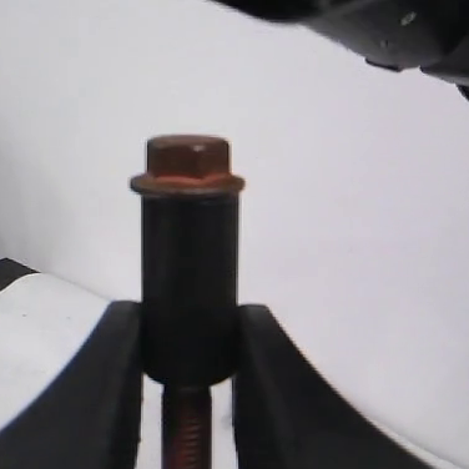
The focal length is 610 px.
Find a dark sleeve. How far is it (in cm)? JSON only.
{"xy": [190, 272], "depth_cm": 10.4}
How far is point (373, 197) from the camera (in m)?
0.64
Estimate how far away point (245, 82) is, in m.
0.67
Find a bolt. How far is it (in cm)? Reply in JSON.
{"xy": [187, 164], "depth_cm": 10.5}
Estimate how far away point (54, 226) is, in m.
0.80
